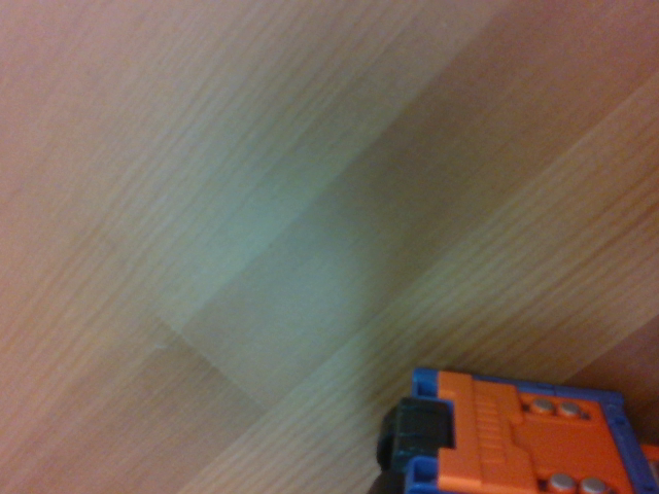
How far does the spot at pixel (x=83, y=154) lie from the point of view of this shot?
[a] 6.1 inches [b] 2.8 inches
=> [a]
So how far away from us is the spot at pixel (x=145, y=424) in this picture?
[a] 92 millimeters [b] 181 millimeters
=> [b]
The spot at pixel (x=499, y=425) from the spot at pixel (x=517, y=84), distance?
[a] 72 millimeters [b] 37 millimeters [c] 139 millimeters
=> [a]
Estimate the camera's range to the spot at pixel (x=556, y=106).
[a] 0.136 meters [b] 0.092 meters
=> [a]
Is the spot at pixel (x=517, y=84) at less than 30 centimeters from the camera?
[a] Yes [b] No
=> [a]
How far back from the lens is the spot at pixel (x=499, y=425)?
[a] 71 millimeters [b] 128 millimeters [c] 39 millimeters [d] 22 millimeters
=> [b]
